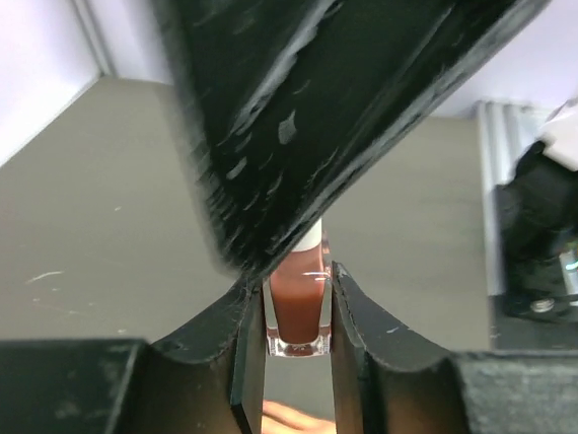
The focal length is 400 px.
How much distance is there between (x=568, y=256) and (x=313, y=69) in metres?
0.49

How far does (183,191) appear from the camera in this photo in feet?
1.83

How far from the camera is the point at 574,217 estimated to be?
1.170 feet

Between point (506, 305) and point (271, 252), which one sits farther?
point (506, 305)

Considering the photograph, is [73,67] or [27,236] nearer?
[27,236]

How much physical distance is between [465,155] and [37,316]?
59.8 centimetres

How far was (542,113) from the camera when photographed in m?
0.65

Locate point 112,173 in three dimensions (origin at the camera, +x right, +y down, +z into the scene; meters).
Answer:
(-0.262, -0.064, 0.589)

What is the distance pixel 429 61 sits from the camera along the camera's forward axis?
0.07 metres

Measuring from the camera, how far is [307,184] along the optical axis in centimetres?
8.1

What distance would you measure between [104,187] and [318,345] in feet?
1.73

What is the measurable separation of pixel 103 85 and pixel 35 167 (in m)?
0.24

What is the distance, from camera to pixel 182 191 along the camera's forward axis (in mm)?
557

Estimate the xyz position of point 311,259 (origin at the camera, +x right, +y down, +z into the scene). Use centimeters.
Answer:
(0.7, 1.2, 11.7)

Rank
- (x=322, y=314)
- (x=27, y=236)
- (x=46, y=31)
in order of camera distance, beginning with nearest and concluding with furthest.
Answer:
(x=322, y=314) < (x=27, y=236) < (x=46, y=31)

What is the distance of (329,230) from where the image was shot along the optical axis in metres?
0.50

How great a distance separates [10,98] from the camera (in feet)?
2.12

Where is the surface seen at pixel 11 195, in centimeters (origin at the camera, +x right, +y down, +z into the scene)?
(-39.5, -3.1, 56.6)

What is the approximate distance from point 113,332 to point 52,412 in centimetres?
43.4

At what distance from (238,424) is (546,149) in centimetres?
38.5

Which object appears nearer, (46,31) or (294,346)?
(294,346)

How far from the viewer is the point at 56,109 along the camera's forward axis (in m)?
0.72

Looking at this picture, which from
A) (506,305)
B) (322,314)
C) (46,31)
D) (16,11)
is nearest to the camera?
(322,314)
